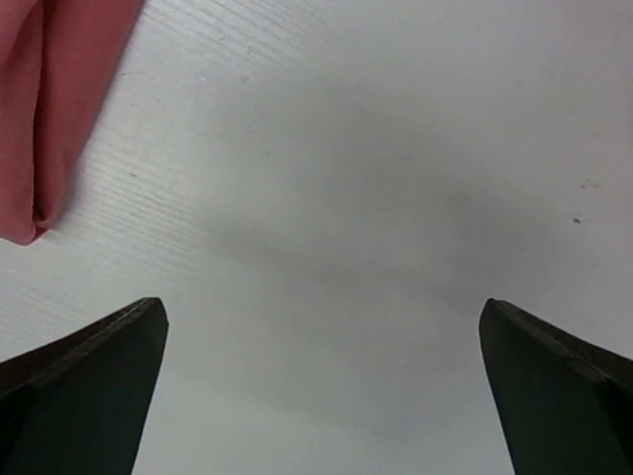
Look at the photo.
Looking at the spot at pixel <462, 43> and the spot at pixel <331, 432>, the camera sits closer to the spot at pixel <462, 43>.
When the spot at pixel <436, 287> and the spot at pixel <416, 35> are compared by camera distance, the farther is the spot at pixel <436, 287>.
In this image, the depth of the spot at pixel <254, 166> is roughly 21.7 centimetres.
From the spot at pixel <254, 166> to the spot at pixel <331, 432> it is 13.6 centimetres.
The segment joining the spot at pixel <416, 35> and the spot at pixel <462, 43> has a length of 1.9 centimetres.
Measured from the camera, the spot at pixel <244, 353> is 24.2 centimetres away.
